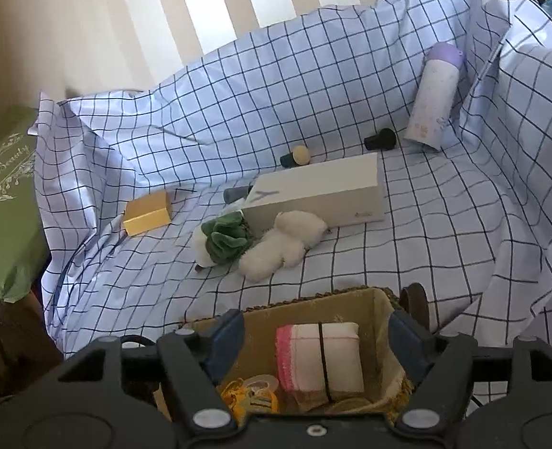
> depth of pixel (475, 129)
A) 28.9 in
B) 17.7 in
B
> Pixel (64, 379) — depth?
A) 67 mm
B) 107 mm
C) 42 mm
A
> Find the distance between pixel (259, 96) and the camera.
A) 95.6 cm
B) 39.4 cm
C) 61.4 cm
C
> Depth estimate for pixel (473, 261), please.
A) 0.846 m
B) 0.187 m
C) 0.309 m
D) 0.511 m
C
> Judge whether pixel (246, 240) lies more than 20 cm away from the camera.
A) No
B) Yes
B
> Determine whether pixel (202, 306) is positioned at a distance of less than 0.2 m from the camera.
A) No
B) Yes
A
